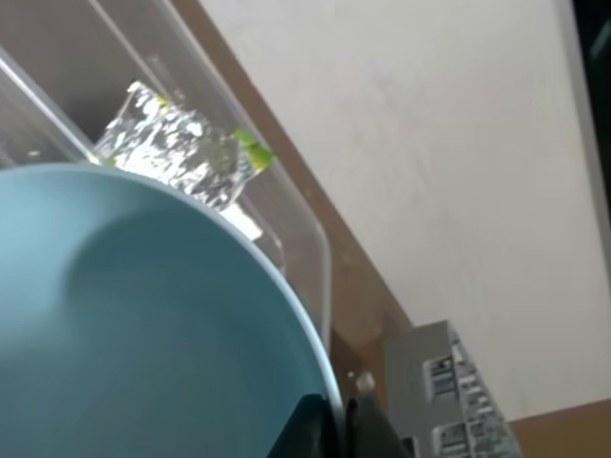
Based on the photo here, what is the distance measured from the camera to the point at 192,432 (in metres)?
0.132

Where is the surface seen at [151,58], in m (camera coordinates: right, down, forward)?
(-0.084, -0.094, 0.285)

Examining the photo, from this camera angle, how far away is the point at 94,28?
27.7 centimetres

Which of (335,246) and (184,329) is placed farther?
(335,246)

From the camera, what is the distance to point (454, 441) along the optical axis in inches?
23.15

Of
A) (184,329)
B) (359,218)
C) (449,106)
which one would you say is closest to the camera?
(184,329)

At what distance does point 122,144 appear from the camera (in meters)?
0.276

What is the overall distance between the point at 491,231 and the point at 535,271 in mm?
140

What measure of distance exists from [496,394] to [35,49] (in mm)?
1120

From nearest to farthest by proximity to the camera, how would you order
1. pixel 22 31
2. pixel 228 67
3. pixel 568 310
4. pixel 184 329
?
1. pixel 184 329
2. pixel 22 31
3. pixel 228 67
4. pixel 568 310

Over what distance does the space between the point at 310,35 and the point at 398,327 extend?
19.25 inches

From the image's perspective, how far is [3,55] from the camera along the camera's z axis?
286 millimetres

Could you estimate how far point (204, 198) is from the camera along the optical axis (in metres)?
0.296

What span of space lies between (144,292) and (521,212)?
2.376 ft

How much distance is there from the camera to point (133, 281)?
0.134m

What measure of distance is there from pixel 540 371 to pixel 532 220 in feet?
1.515

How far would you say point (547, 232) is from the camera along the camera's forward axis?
2.567ft

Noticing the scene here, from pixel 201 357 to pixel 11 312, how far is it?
0.050 meters

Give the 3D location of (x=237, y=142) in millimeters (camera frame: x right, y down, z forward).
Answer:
(-38, -48, 289)

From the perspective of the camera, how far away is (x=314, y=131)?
0.665 m

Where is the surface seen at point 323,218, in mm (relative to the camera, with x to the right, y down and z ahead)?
(25, -13, 688)

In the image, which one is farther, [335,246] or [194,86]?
[335,246]
